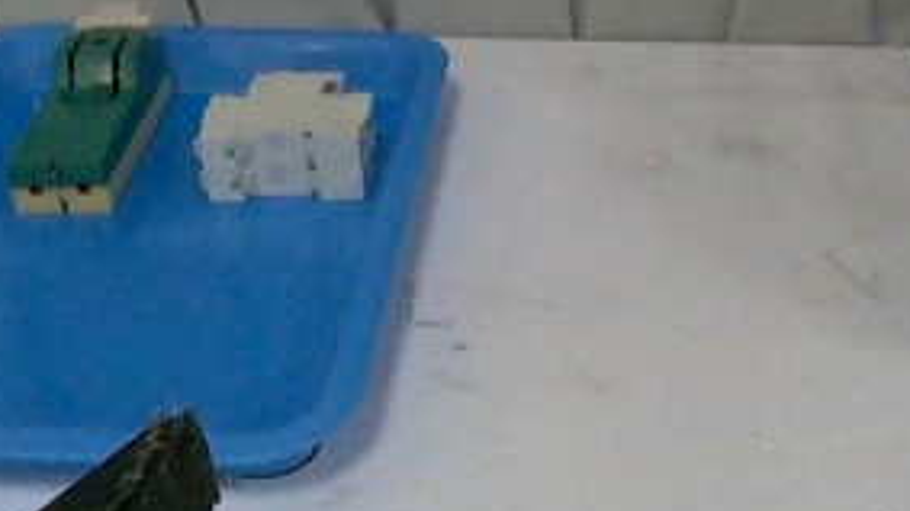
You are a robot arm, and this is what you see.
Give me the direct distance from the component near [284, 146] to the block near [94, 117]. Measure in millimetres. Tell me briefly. Looks like 101 millimeters.
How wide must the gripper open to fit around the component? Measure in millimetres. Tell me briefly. Roughly 80 millimeters.
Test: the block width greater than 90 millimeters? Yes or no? No
